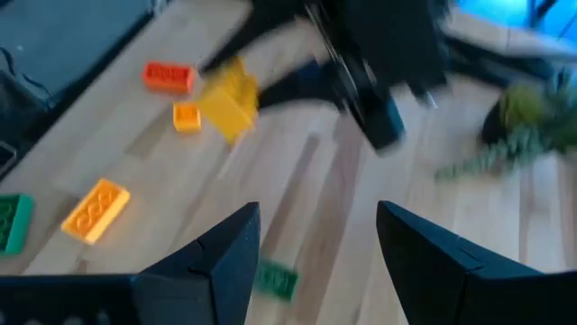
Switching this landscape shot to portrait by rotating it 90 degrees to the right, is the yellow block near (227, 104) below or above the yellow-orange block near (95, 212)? below
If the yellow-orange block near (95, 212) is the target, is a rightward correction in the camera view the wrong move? yes
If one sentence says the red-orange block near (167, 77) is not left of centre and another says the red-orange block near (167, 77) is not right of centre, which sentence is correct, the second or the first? the second
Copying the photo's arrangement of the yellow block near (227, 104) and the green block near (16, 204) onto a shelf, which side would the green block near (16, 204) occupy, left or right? left
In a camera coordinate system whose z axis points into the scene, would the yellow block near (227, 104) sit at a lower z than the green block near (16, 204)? yes
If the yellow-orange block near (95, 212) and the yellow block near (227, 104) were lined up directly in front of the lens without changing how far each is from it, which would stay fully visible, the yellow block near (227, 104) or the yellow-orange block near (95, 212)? the yellow block
